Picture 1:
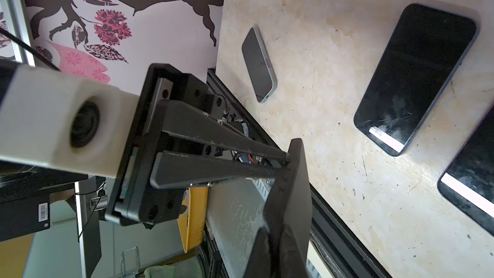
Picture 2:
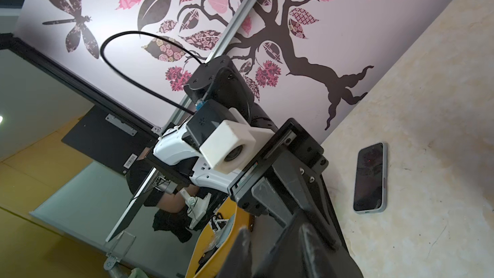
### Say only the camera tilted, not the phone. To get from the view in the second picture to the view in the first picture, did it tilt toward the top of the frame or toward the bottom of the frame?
toward the bottom of the frame

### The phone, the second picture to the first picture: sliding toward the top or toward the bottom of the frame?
toward the top

